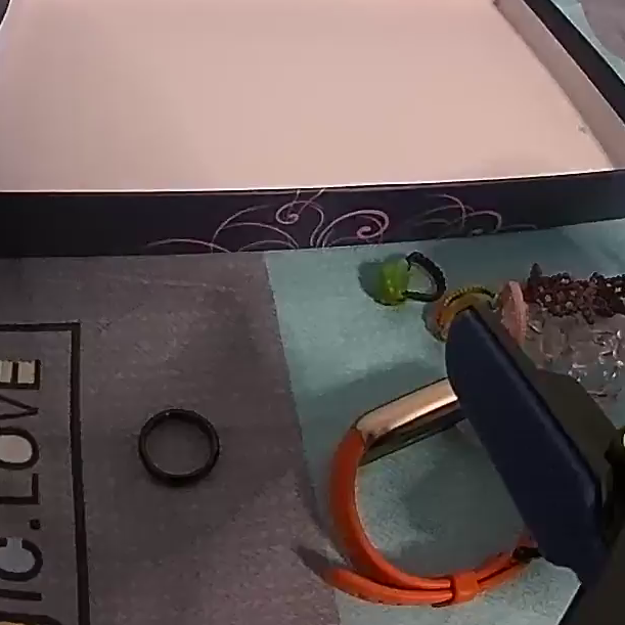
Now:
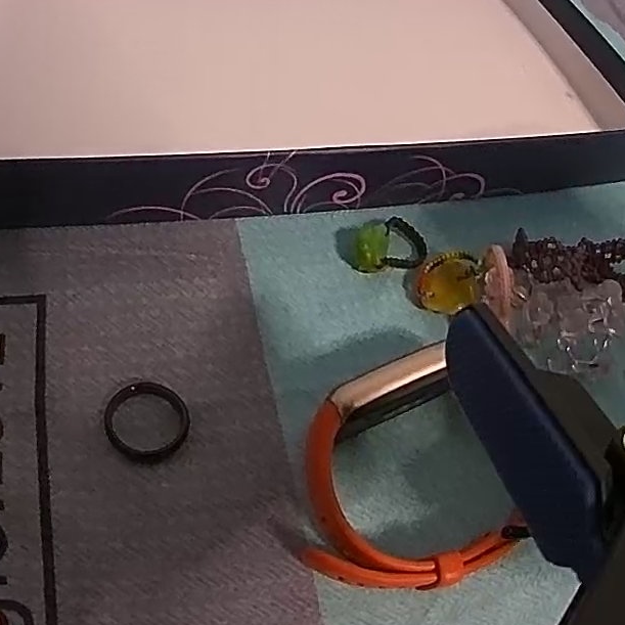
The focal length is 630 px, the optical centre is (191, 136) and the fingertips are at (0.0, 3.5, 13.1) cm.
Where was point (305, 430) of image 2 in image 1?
[329, 455]
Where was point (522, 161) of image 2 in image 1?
[538, 198]
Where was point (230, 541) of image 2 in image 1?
[256, 560]
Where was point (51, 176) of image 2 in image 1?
[86, 208]
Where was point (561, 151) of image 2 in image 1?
[575, 189]
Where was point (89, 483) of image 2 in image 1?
[122, 504]
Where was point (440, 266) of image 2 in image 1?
[458, 300]
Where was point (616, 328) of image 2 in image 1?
[624, 360]
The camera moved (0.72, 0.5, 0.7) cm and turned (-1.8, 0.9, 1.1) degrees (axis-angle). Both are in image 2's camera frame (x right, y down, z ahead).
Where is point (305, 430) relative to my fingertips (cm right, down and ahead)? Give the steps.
Same point in image 1: (329, 455)
Lens distortion: too large to triangulate
Depth by eye ≈ 15.5 cm
Right of the camera ≈ 3.1 cm
Down from the camera ≈ 7.9 cm
From the fingertips = (right, down, depth) - fingertips = (3.1, 7.9, 15.5) - (0.0, 3.5, 13.1) = (3.1, 4.4, 2.4) cm
Between the fingers? no
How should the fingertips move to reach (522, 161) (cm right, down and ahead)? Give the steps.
Same point in image 1: (538, 198)
Lens distortion: too large to triangulate
Depth by eye ≈ 20.4 cm
Right of the camera ≈ 11.9 cm
Down from the camera ≈ 0.9 cm
From the fingertips = (right, down, depth) - fingertips = (11.9, 0.9, 20.4) - (0.0, 3.5, 13.1) = (11.9, -2.6, 7.3) cm
Between the fingers? no
